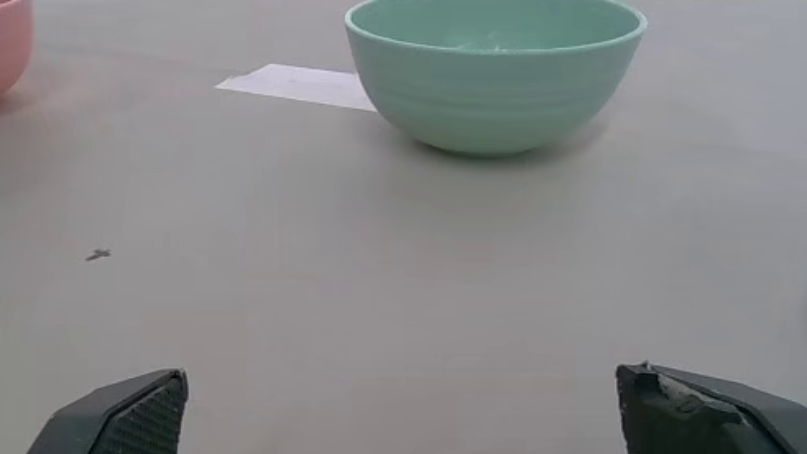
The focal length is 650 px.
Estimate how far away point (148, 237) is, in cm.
25.4
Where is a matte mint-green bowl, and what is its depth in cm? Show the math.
Position in the image: (492, 89)
Edge pixels: (359, 70), (625, 70)
Span in the image = 625 - 359 = 266 px
Real span ≈ 11.1 cm
Depth = focal length · real span / span in the image = 650 · 11.1 / 266 = 27.1 cm
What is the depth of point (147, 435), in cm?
8.7
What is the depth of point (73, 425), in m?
0.076
